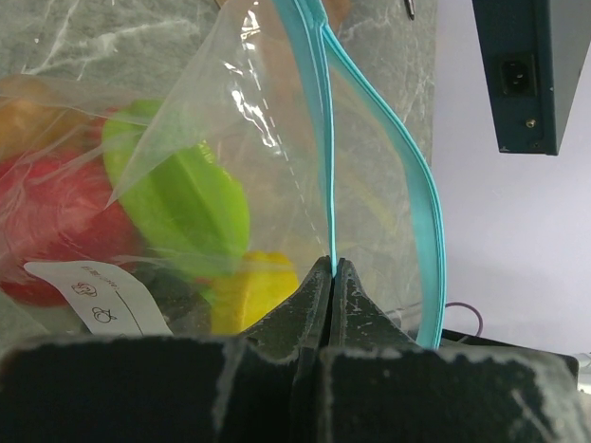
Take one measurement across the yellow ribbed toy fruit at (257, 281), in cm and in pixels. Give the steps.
Physical size ≈ 5.7 cm
Endpoints: (211, 318), (287, 259)
Size in the image = sqrt((287 - 211)^2 + (318 - 259)^2) = 96 px
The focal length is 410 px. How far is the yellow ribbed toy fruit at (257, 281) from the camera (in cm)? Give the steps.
Distance from the camera = focal length * physical size / size in the image = 410 * 5.7 / 96 = 24.3 cm
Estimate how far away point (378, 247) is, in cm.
69.9
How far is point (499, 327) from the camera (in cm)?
83.2
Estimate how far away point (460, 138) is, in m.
0.901
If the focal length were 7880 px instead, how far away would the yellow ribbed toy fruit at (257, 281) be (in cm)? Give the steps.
Distance from the camera = focal length * physical size / size in the image = 7880 * 5.7 / 96 = 467.9 cm
